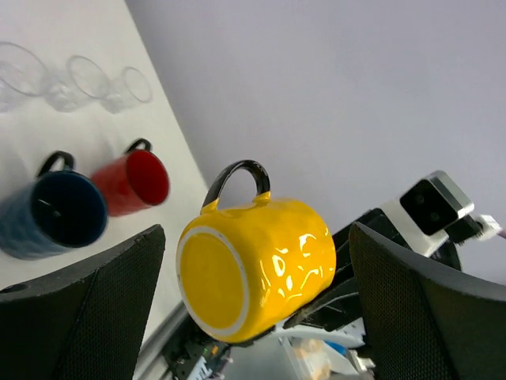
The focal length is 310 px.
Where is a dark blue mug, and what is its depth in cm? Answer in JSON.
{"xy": [53, 217], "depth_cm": 38.8}
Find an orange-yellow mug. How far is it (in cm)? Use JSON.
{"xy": [254, 260], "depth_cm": 17.6}
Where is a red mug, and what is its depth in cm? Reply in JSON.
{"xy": [146, 181], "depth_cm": 50.4}
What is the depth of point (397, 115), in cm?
65.0
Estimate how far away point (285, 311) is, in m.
0.197
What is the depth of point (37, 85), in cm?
43.2
